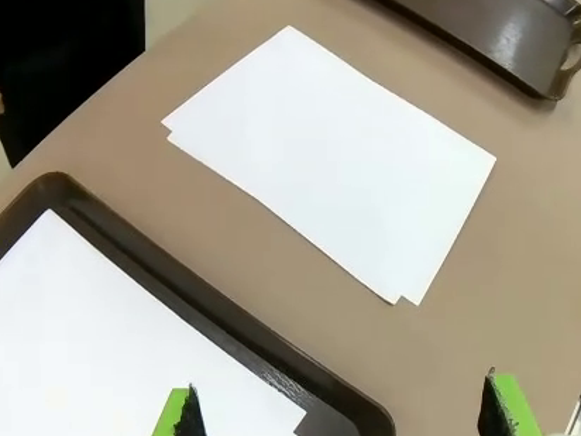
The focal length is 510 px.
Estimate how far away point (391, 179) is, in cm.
52.0
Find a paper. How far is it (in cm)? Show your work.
Pixel: (377, 182)
Opposite edges: (217, 79), (455, 238)
Apparent span = √((455 - 217)² + (238 - 79)²) = 286 px
Actual span ≈ 30.8 cm
Distance = focal length × actual span / apparent span = 510 × 30.8 / 286 = 54.9 cm
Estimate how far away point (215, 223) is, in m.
0.463
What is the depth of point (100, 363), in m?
0.391
